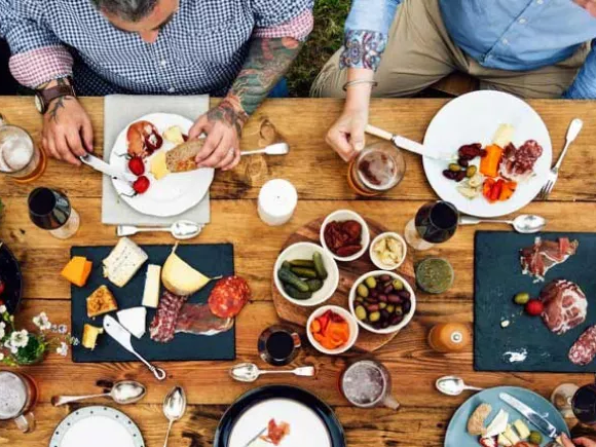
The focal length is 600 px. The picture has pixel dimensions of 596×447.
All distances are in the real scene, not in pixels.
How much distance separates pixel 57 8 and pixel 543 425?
6.33ft

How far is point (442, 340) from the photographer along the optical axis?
1770 millimetres

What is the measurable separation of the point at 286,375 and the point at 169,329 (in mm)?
377

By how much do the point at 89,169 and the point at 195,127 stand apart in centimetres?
36

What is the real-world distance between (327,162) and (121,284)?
0.74 m

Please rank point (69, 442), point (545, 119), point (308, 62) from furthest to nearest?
point (308, 62), point (545, 119), point (69, 442)

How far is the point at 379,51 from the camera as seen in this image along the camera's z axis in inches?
78.7

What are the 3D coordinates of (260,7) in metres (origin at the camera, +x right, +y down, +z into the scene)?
(-0.12, -0.68, 1.89)

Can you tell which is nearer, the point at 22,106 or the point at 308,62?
the point at 22,106

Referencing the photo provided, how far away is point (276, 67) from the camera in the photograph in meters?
2.01

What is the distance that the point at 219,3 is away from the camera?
184 cm

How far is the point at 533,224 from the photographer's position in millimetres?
1902

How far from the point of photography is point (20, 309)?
5.75 ft

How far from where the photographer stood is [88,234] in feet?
5.89

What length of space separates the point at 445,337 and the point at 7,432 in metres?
1.31

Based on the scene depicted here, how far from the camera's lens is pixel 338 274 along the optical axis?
178 cm

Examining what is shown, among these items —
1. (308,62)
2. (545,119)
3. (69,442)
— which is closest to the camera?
(69,442)

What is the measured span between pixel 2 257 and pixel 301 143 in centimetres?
98

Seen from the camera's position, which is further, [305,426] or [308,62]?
[308,62]

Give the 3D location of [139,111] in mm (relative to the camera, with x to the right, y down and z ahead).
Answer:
(-502, -354, 1856)

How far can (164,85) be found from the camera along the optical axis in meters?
2.20

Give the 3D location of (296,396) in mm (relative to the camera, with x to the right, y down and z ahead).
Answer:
(-8, 503, 1762)
